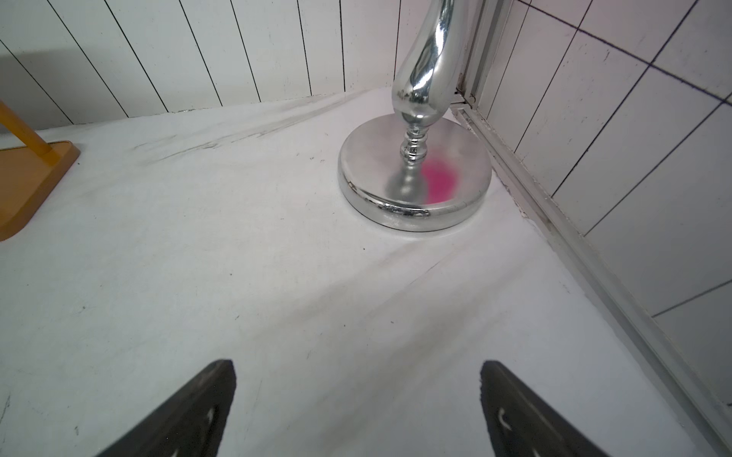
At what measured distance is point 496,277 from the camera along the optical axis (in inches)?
7.86

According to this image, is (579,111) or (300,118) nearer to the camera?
(579,111)

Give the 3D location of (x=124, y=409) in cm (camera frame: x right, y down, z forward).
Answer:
(-13.6, 9.9, 15.0)

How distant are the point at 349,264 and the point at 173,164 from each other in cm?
24.7

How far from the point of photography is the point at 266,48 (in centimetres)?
34.4

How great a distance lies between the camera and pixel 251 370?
0.162 meters

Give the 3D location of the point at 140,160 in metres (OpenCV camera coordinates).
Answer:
(-0.259, -0.077, 0.307)

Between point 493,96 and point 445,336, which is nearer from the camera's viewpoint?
point 445,336

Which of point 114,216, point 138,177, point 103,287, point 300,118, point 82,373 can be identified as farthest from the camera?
point 300,118

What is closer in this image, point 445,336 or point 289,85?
point 445,336

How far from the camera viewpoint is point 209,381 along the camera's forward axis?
0.268ft

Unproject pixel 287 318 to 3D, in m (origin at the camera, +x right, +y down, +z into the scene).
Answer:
(-0.049, 0.059, 0.183)

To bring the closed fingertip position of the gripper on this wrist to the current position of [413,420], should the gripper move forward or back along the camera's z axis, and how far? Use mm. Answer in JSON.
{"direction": "forward", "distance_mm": 50}

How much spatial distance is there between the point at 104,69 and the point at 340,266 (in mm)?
417

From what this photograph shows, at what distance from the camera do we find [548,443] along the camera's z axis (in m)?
0.064

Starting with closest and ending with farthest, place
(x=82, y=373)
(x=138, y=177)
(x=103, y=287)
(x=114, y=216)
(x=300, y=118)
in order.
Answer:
(x=82, y=373) < (x=103, y=287) < (x=114, y=216) < (x=138, y=177) < (x=300, y=118)

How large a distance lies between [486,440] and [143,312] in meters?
0.236

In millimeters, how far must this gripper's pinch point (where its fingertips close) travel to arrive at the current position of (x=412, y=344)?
86

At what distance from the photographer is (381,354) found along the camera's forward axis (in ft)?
0.547

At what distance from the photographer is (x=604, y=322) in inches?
7.05

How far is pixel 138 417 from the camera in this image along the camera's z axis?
148 mm

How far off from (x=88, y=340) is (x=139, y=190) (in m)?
0.152

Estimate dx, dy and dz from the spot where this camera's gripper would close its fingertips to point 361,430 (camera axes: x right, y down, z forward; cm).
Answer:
(0.3, 5.5, 4.8)

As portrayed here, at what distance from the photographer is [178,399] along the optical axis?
73 millimetres

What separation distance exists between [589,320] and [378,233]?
0.162 metres

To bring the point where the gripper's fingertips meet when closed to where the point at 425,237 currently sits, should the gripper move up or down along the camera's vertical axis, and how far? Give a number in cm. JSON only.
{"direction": "up", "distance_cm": 4.3}

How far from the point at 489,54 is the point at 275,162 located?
0.338m
